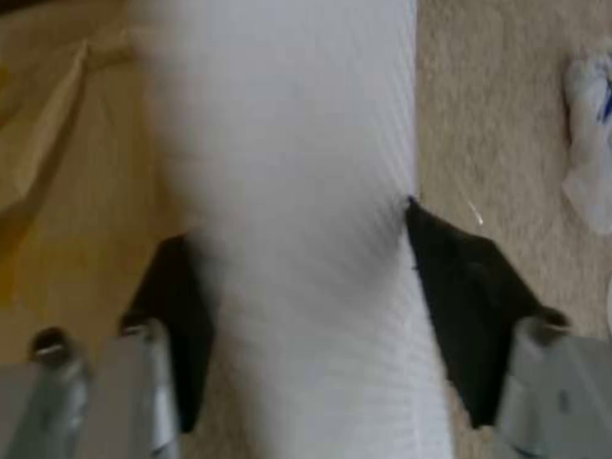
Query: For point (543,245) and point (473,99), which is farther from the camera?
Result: point (543,245)
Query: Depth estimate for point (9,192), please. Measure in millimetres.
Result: 104 millimeters
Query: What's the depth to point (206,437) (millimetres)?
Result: 147 millimeters
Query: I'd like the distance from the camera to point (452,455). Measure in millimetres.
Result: 211 millimeters
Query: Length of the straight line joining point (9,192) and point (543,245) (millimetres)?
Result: 345 millimeters
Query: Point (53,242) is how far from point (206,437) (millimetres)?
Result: 75 millimeters
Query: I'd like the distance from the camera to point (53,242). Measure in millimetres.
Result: 116 millimeters
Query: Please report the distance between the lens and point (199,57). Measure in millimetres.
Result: 111 millimeters
